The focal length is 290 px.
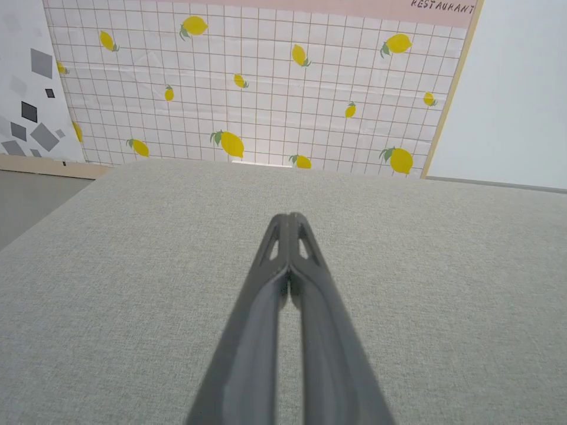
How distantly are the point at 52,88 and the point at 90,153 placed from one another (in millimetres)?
244

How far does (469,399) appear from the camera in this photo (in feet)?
0.67

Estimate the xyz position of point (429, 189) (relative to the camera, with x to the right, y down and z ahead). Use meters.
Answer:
(0.236, -0.038, 0.466)

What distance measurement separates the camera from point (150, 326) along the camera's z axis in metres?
0.24

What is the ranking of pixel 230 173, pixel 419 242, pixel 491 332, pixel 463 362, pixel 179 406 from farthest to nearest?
1. pixel 230 173
2. pixel 419 242
3. pixel 491 332
4. pixel 463 362
5. pixel 179 406

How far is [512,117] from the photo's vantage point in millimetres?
1049

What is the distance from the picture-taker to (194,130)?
98.3cm

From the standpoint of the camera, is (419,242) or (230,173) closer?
(419,242)

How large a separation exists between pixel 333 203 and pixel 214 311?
219mm

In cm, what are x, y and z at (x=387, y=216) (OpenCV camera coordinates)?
(13.4, 0.5, 37.6)

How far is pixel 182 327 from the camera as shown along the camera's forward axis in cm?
23.9

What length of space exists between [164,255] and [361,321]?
0.20 meters

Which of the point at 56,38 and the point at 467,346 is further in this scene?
the point at 56,38

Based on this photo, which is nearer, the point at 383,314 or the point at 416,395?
the point at 416,395

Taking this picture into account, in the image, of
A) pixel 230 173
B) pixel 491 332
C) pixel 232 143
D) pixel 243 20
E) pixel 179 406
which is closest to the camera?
pixel 179 406

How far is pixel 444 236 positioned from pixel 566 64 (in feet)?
3.66

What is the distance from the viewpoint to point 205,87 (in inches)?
35.48

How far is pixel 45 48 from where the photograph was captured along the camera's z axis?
855 mm

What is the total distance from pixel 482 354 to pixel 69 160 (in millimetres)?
1348

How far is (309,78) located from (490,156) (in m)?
0.81

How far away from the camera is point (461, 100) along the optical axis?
1.03 metres

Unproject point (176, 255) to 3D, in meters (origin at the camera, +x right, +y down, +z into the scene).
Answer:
(-0.112, 0.045, 0.302)

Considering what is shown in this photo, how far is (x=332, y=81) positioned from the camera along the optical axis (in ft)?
2.85
